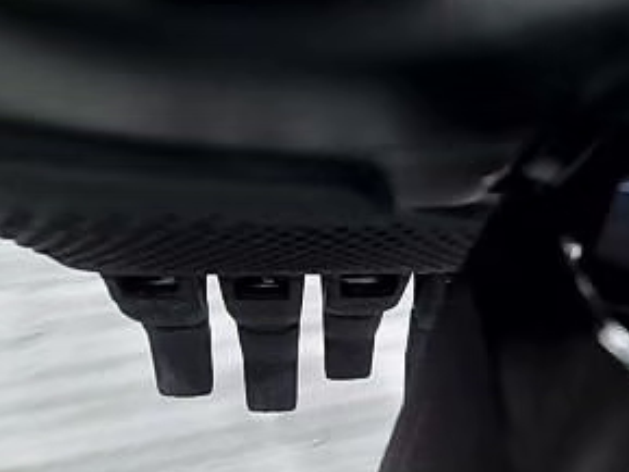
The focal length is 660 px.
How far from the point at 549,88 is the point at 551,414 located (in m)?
0.03

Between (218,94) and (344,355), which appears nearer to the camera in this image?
(218,94)

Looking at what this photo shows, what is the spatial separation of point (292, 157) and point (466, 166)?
17 millimetres

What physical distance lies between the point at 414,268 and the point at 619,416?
5.0cm

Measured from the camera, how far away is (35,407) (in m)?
0.54

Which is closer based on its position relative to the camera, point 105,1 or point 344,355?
point 105,1

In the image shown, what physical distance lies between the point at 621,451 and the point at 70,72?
0.06m

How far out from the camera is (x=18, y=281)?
22.34 inches

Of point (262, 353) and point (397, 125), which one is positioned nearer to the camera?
point (397, 125)

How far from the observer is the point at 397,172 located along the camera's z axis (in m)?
0.07

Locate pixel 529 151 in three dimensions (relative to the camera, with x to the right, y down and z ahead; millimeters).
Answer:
(20, -8, 63)

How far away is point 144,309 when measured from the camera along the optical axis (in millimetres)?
135

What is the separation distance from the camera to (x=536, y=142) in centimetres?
6.2

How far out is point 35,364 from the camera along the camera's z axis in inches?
21.73

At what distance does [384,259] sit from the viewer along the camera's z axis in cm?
9.9

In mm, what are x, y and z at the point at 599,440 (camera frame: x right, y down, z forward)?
(27, 19, 59)

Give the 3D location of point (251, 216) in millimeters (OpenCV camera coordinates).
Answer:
(-7, -2, 81)

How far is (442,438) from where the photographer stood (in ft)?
0.24

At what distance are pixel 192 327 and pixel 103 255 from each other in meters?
0.06

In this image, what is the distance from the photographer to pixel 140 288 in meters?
0.13

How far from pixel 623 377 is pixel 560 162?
21mm
